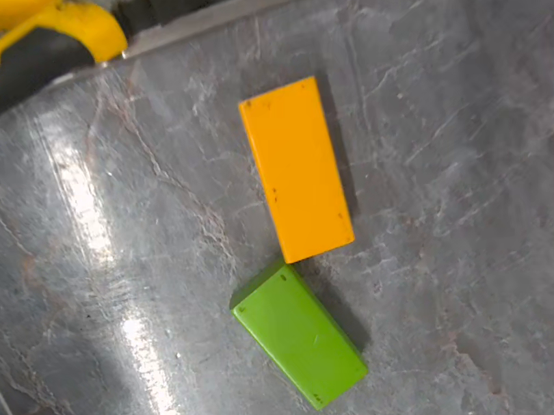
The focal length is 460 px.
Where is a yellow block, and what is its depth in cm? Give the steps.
Position in the image: (284, 121)
Opposite edges: (262, 181), (335, 159)
Apparent size = √((335 - 262)² + (181 - 159)²) = 76 px
Physical size ≈ 2.9 cm
Distance = focal length · physical size / apparent size = 460 · 2.9 / 76 = 17.6 cm
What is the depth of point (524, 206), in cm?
19.9
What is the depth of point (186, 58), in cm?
17.2
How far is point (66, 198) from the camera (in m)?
0.18
